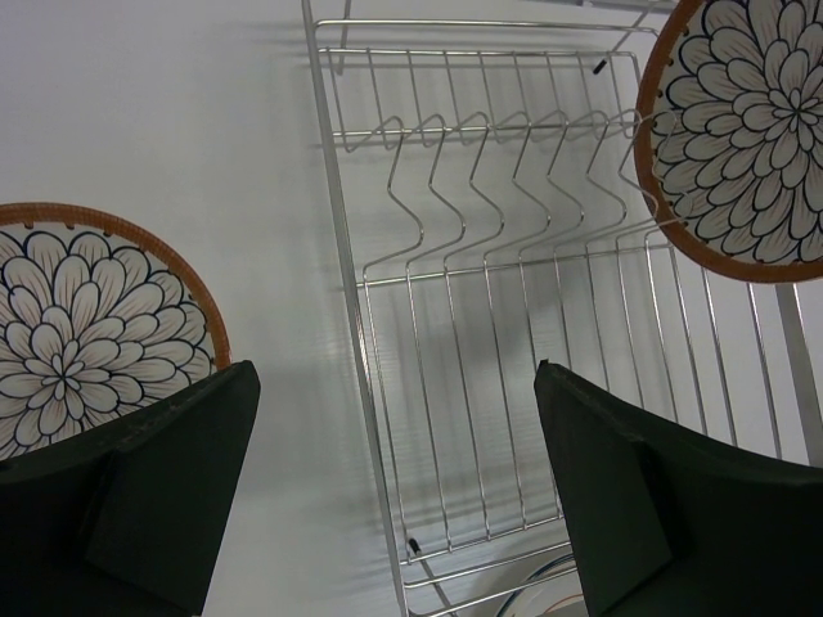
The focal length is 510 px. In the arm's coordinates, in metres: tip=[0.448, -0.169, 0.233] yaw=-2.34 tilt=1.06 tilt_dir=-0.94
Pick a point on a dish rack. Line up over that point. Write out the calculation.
Dish rack: at (502, 244)
Where the gripper would land: (317, 382)
Error right in the image ≈ 0.144 m
Error up in the image ≈ 0.110 m
Image right, in the arm's axes = (cos(yaw), sin(yaw)) = (cos(-2.34), sin(-2.34)) = (-0.696, -0.718)
Image up, in the arm's axes = (-sin(yaw), cos(yaw)) = (0.718, -0.696)
Move = error right × image right + error up × image up = 0.144 × (-0.696, -0.718) + 0.110 × (0.718, -0.696) = (-0.021, -0.180) m
Target = tip + move = (0.448, -0.169) + (-0.021, -0.180) = (0.427, -0.349) m
Distance to move = √((-0.021)² + (-0.180)²) = 0.181 m
Lined up to begin with (within 0.02 m)? 0.181 ≥ 0.02, so no
